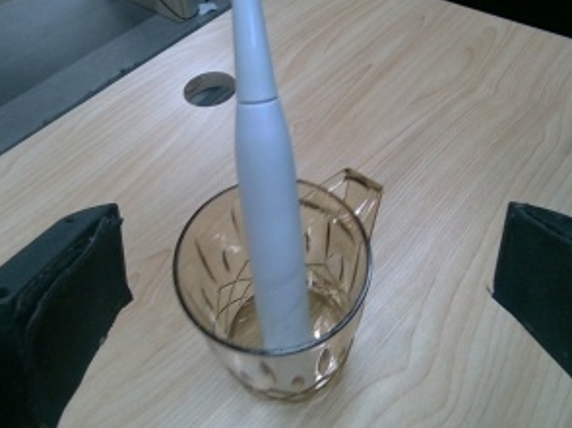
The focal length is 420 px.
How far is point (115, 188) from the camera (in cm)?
32.5
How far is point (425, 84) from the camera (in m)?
0.364
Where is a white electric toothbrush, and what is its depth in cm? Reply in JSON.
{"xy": [264, 161], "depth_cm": 15.9}
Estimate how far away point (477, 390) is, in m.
0.217
